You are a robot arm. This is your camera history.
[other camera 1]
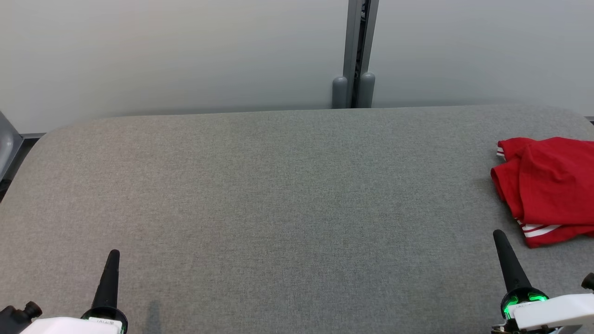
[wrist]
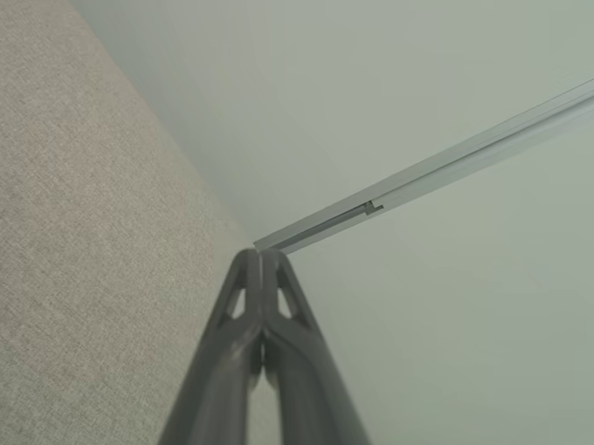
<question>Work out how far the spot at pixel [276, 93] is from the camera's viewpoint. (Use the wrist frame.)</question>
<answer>0.725m</answer>
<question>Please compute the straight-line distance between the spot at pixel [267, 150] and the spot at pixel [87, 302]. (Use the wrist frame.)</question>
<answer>0.580m</answer>
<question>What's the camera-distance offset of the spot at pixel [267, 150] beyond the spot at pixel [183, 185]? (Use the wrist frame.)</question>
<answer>0.367m</answer>
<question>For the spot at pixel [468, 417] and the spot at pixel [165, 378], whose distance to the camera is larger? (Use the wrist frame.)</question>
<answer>the spot at pixel [468, 417]</answer>
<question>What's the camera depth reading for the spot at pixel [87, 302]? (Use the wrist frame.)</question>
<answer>0.226m</answer>
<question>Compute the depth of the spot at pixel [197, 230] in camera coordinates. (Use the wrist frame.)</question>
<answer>0.384m</answer>
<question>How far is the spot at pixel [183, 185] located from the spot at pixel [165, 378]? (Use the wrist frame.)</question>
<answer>0.205m</answer>
